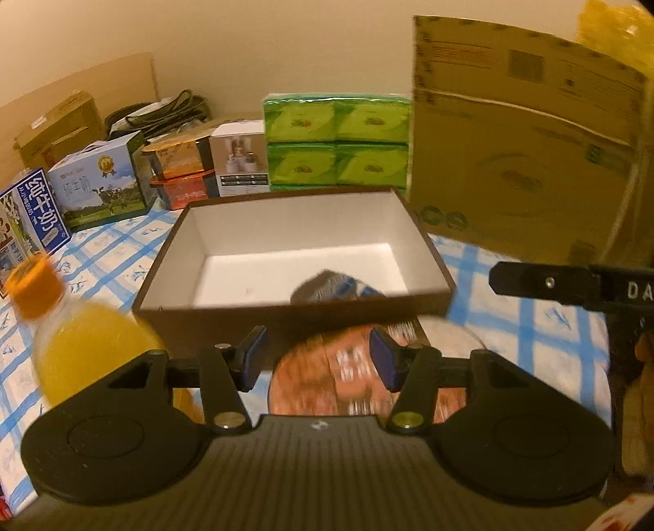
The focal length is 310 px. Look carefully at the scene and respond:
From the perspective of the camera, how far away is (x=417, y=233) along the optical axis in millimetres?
380

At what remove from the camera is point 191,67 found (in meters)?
1.22

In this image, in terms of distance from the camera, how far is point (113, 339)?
12.4 centimetres

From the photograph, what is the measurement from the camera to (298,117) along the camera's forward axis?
500mm

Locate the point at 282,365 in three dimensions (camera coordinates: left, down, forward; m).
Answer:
(0.033, 0.096, 0.261)

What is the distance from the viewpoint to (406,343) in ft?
0.90

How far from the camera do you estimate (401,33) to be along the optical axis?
2.549ft

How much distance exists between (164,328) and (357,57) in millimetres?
1034

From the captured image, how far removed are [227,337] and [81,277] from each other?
1.500 feet

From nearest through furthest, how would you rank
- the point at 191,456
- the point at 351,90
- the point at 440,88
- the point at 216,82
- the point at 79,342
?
1. the point at 191,456
2. the point at 79,342
3. the point at 440,88
4. the point at 351,90
5. the point at 216,82

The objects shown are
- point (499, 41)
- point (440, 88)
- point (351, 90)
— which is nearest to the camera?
point (499, 41)

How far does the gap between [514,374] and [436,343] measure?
209 millimetres

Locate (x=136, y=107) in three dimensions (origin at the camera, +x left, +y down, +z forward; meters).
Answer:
(0.954, -0.791, 1.243)

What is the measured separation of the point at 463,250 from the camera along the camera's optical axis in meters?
0.50

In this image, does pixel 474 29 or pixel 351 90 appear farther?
pixel 351 90

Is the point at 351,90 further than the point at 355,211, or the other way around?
the point at 351,90

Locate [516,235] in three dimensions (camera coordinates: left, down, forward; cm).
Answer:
(-34.7, -4.0, 45.5)

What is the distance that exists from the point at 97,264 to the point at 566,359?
0.87 metres

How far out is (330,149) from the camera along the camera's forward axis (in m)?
0.52

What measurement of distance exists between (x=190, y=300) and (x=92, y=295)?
0.24 m

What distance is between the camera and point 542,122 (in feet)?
1.07

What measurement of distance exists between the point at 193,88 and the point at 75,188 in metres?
0.97

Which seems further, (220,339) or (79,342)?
(220,339)
